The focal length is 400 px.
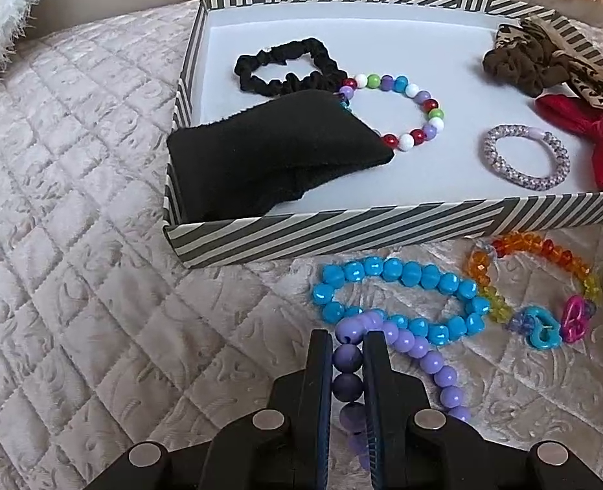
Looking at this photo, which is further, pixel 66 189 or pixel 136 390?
pixel 66 189

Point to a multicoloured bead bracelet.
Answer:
[395, 111]

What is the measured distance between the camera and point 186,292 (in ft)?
0.585

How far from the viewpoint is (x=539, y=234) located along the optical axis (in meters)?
0.192

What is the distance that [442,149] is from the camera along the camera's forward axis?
220mm

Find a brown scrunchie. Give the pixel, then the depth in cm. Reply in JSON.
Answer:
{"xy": [531, 63], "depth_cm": 23.7}

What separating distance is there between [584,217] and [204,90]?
0.811 ft

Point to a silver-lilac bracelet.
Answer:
(526,156)

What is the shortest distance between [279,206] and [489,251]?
107 millimetres

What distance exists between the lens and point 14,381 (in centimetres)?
15.3

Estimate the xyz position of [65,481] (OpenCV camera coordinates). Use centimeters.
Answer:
(-10.6, 10.1, 12.9)

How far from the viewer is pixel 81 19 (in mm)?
368

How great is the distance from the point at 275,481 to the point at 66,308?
0.160 meters

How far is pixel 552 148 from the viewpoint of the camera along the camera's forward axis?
22.0cm

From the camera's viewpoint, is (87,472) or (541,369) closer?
(87,472)

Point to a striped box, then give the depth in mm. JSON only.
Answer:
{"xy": [350, 231], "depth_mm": 166}

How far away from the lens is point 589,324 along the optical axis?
0.163 meters

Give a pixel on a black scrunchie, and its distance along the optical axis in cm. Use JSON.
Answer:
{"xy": [285, 63], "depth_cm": 26.0}

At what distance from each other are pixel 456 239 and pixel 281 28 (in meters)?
0.219

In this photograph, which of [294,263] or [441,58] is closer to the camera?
[294,263]

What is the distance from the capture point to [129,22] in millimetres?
340

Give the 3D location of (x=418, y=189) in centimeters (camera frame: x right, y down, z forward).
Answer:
(6.2, -2.9, 20.4)

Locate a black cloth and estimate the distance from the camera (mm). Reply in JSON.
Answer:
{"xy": [272, 153], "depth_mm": 166}
